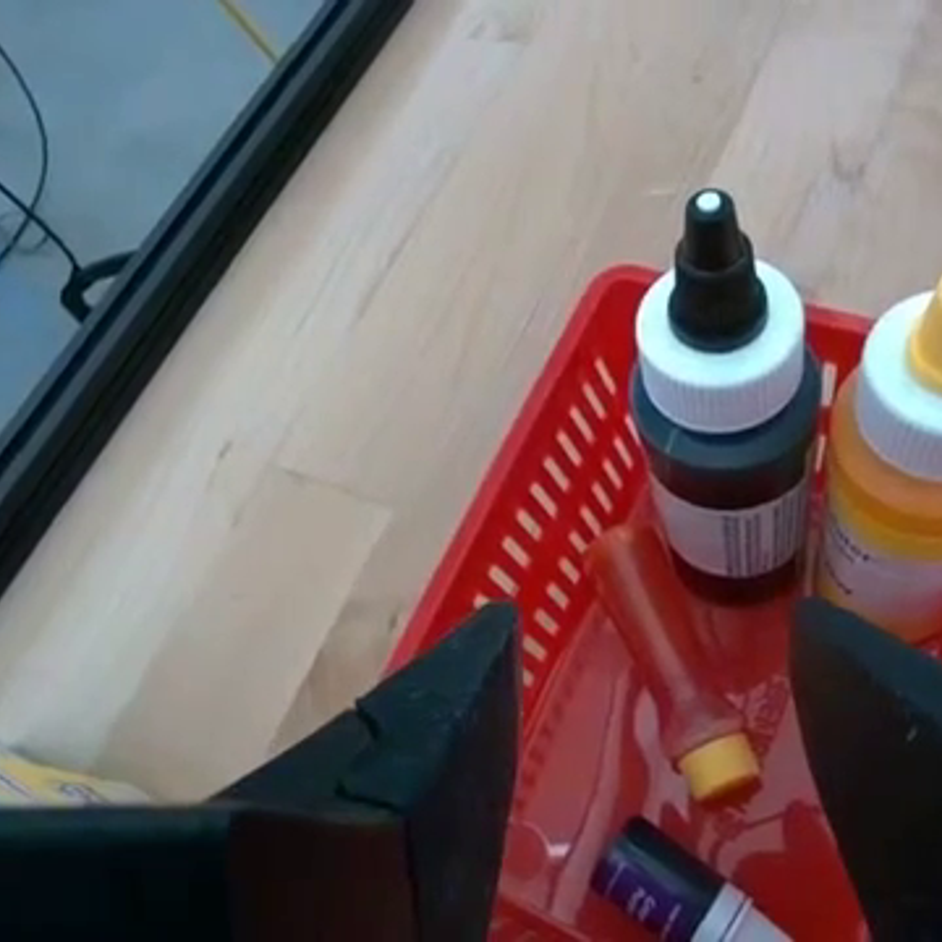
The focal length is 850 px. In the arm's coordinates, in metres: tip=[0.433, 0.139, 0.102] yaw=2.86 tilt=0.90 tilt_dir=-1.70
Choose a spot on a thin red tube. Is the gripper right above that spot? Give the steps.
Thin red tube: at (668, 663)
Going straight down, the gripper lands at: (695, 765)
Error right in the image ≈ -0.004 m
Error up in the image ≈ 0.023 m
Image right, in the arm's axes = (cos(yaw), sin(yaw)) = (cos(2.86), sin(2.86)) = (-0.961, 0.278)
Image up, in the arm's axes = (-sin(yaw), cos(yaw)) = (-0.278, -0.961)
Move = error right × image right + error up × image up = -0.004 × (-0.961, 0.278) + 0.023 × (-0.278, -0.961) = (-0.003, -0.023) m
Goal = tip + move = (0.433, 0.139) + (-0.003, -0.023) = (0.430, 0.116) m
Length of the move = √((-0.003)² + (-0.023)²) = 0.023 m
Lined up (within 0.02 m)? 0.023 ≥ 0.02, so no
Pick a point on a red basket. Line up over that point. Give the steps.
Red basket: at (566, 485)
Going straight down, the gripper lands at: (695, 765)
Error right in the image ≈ -0.024 m
Error up in the image ≈ 0.061 m
Image right, in the arm's axes = (cos(yaw), sin(yaw)) = (cos(2.86), sin(2.86)) = (-0.961, 0.278)
Image up, in the arm's axes = (-sin(yaw), cos(yaw)) = (-0.278, -0.961)
Move = error right × image right + error up × image up = -0.024 × (-0.961, 0.278) + 0.061 × (-0.278, -0.961) = (0.006, -0.065) m
Goal = tip + move = (0.433, 0.139) + (0.006, -0.065) = (0.439, 0.074) m
Length of the move = √(0.006² + (-0.065)²) = 0.065 m
Lined up to begin with (within 0.02 m)? 0.065 ≥ 0.02, so no
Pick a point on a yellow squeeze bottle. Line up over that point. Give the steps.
Yellow squeeze bottle: at (938, 433)
Going straight down, the gripper lands at: (695, 765)
Error right in the image ≈ 0.041 m
Error up in the image ≈ 0.027 m
Image right, in the arm's axes = (cos(yaw), sin(yaw)) = (cos(2.86), sin(2.86)) = (-0.961, 0.278)
Image up, in the arm's axes = (-sin(yaw), cos(yaw)) = (-0.278, -0.961)
Move = error right × image right + error up × image up = 0.041 × (-0.961, 0.278) + 0.027 × (-0.278, -0.961) = (-0.047, -0.015) m
Goal = tip + move = (0.433, 0.139) + (-0.047, -0.015) = (0.386, 0.124) m
Length of the move = √((-0.047)² + (-0.015)²) = 0.049 m
Lined up to begin with (within 0.02 m)? 0.049 ≥ 0.02, so no
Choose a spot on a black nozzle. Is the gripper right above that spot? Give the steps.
Black nozzle: at (718, 289)
Going straight down, the gripper lands at: (695, 765)
Error right in the image ≈ 0.014 m
Error up in the image ≈ 0.047 m
Image right, in the arm's axes = (cos(yaw), sin(yaw)) = (cos(2.86), sin(2.86)) = (-0.961, 0.278)
Image up, in the arm's axes = (-sin(yaw), cos(yaw)) = (-0.278, -0.961)
Move = error right × image right + error up × image up = 0.014 × (-0.961, 0.278) + 0.047 × (-0.278, -0.961) = (-0.027, -0.041) m
Goal = tip + move = (0.433, 0.139) + (-0.027, -0.041) = (0.406, 0.098) m
Length of the move = √((-0.027)² + (-0.041)²) = 0.049 m
Lined up (within 0.02 m)? 0.049 ≥ 0.02, so no
